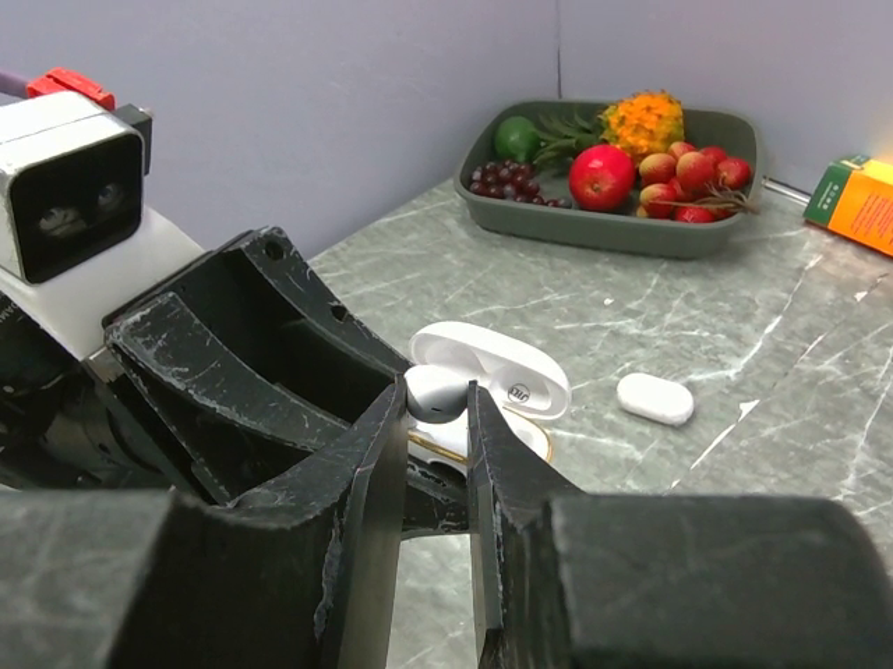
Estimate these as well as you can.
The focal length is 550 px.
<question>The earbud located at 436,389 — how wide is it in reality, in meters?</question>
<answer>About 0.015 m</answer>
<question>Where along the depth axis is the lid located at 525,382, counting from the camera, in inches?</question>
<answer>About 6.8 in</answer>
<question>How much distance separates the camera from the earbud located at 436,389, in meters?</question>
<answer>About 0.138 m</answer>
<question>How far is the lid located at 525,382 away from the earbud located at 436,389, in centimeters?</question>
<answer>About 4.3 cm</answer>
